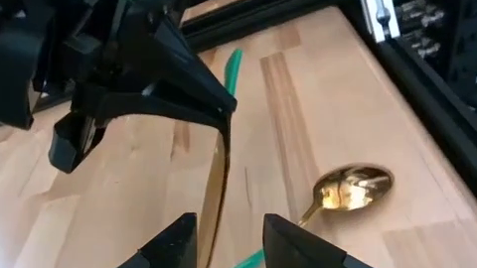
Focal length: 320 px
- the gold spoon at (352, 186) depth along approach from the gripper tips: 3.1 inches
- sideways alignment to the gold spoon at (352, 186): right: 3.3 inches
